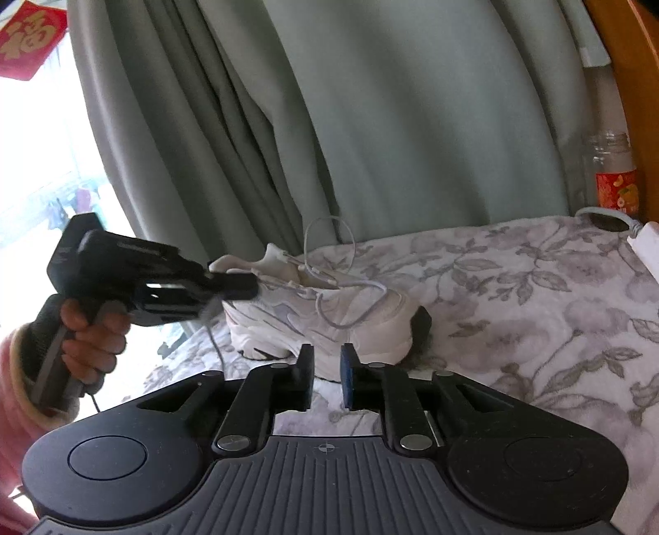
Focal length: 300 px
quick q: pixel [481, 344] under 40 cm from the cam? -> Yes.
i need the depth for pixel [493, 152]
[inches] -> 13.0 in.
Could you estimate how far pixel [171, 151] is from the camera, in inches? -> 18.3 in.
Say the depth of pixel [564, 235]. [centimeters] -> 28.3 cm.
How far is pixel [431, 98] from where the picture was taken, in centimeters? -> 34.1 cm.
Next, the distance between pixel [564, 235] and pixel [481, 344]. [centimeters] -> 20.1 cm.
